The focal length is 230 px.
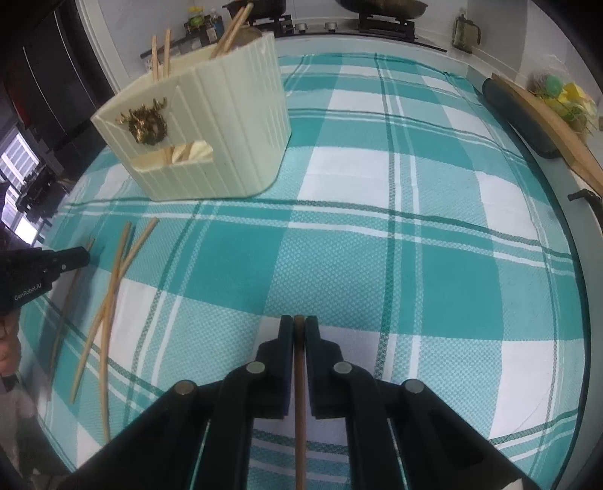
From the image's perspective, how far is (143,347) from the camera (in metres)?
0.143

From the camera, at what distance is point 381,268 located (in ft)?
0.498

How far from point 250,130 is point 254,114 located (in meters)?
0.013

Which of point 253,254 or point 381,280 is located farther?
point 253,254

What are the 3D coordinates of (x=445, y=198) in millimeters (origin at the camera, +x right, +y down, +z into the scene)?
(133, -55, 171)

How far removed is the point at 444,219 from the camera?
162 millimetres

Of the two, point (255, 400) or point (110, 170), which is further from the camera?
point (110, 170)

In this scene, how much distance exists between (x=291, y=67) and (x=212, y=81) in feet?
1.369

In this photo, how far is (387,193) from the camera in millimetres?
181

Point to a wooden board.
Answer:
(546,124)

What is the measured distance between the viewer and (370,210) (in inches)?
6.86

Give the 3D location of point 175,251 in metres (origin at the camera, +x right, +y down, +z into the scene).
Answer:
(-0.105, -0.008, 0.180)

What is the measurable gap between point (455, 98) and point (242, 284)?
470 mm

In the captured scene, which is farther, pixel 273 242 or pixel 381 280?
pixel 273 242

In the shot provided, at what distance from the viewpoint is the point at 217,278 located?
0.164 m

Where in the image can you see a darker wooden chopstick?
[300,414]

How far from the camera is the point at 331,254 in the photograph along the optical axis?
161mm

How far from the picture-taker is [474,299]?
0.425ft

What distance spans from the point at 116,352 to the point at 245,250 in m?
0.148
